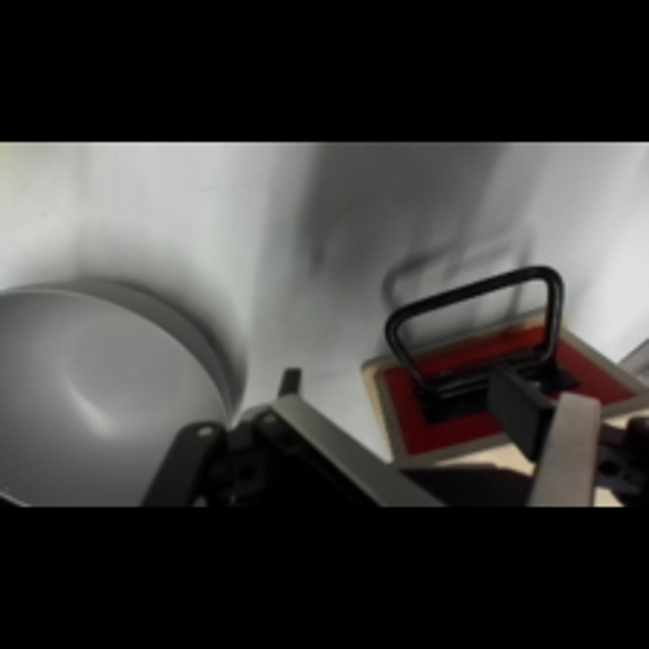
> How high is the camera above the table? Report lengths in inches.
9.3 in
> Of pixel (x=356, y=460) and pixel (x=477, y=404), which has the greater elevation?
pixel (x=356, y=460)
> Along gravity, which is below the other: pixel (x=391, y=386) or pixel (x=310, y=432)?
pixel (x=391, y=386)
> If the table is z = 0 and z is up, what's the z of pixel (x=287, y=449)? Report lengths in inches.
6.5 in
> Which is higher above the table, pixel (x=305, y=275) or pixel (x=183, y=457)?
pixel (x=183, y=457)
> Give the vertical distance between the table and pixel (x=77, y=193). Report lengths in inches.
0.0 in
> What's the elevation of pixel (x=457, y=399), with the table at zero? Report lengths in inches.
2.4 in
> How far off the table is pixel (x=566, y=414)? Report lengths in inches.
6.3 in
